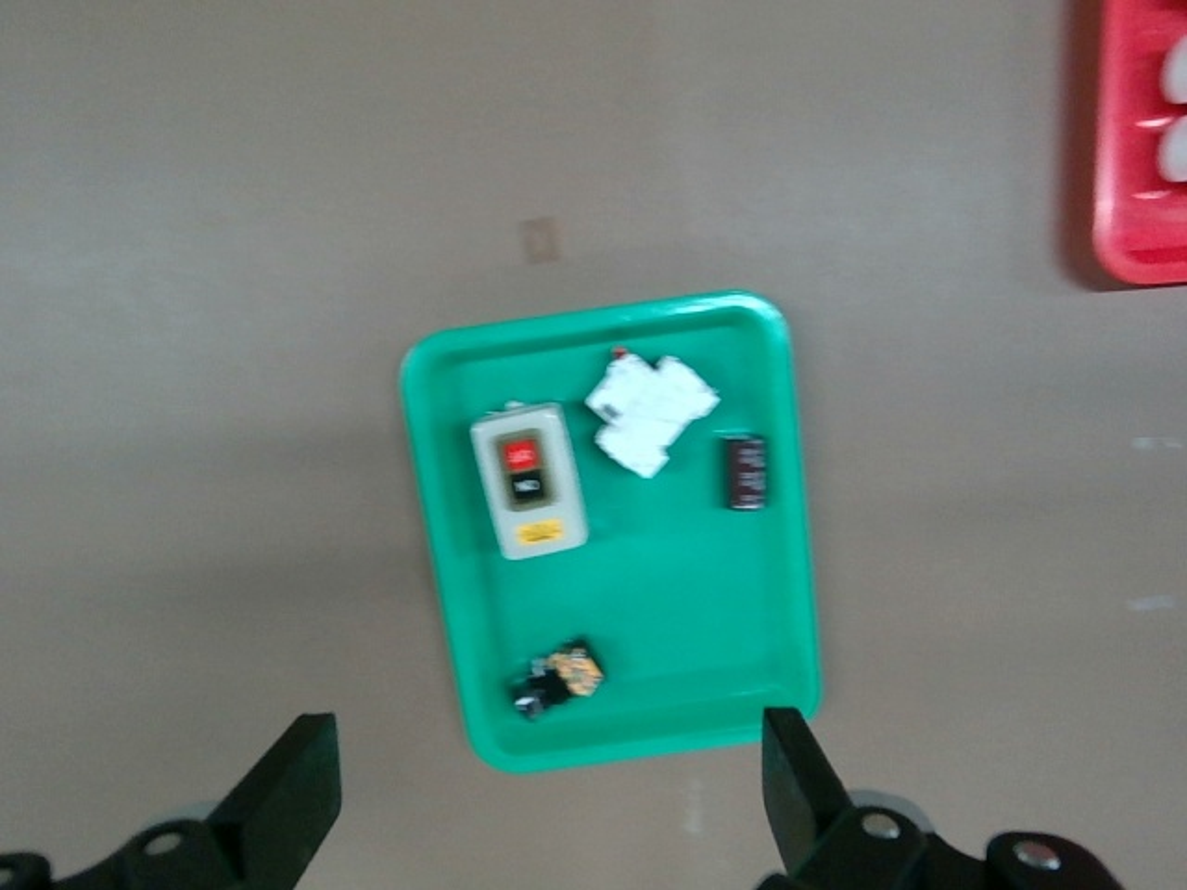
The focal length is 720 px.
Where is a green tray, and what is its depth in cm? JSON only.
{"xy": [687, 592], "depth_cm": 54.0}
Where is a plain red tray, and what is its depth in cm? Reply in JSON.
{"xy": [1139, 217], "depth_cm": 48.5}
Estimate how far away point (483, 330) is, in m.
0.484
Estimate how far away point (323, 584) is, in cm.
53.8
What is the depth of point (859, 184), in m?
0.488
